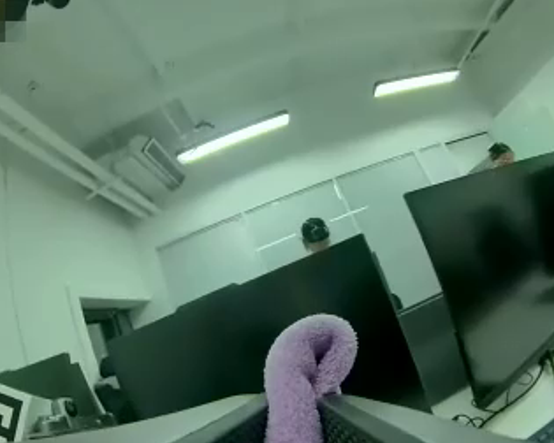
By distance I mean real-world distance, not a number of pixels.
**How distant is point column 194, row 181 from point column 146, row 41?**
1.75 metres.

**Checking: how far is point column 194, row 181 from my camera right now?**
3.46 metres.

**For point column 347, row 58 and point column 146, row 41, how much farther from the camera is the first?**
1.04 metres.

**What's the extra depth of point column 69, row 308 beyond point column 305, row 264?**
1.37 metres.

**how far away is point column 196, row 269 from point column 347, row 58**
3.27 metres.

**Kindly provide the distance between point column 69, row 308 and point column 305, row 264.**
2.27 metres.

